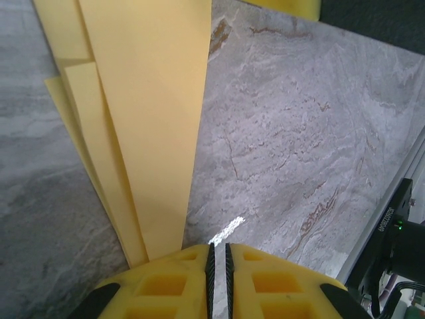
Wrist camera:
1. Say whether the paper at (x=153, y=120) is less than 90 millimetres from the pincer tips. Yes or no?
yes
